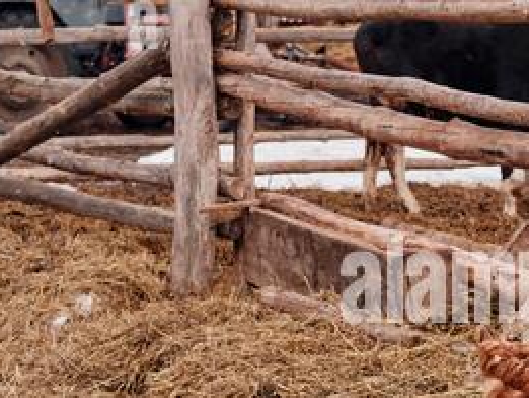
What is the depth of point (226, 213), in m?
7.82
